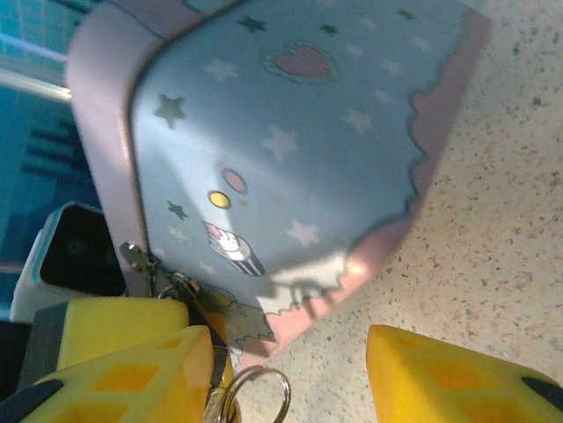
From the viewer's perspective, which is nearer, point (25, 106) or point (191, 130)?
point (191, 130)

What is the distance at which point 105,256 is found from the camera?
175 millimetres

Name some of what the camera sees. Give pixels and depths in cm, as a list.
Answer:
- tiny dark padlock (217, 367): 10.5 cm
- key (216, 407): 11.3 cm

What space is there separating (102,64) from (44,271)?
0.430 ft

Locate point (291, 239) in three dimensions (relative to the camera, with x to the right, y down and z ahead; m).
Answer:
(0.002, 0.005, 0.072)

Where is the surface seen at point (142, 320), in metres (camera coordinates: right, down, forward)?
(-0.043, 0.032, 0.105)

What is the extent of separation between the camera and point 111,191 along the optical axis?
0.296 feet

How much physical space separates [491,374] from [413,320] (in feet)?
0.416

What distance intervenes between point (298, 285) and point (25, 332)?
12.6 cm

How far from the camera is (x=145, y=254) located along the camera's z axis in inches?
4.51

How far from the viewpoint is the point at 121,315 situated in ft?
0.348

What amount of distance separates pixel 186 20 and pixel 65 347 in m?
0.094

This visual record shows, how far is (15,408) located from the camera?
0.186ft

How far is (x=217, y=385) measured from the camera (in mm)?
109

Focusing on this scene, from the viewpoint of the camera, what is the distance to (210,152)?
2.61 inches

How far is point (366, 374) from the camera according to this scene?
205mm

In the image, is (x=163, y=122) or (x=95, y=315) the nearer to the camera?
(x=163, y=122)

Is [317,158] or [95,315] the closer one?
[317,158]
